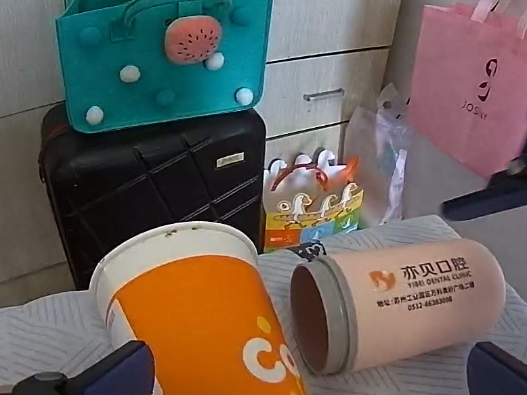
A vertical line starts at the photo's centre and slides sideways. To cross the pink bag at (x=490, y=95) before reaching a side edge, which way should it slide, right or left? Right
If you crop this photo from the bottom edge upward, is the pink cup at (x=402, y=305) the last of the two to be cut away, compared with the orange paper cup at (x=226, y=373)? Yes
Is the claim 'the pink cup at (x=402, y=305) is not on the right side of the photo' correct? No
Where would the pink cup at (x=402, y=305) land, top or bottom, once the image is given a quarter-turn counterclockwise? Top
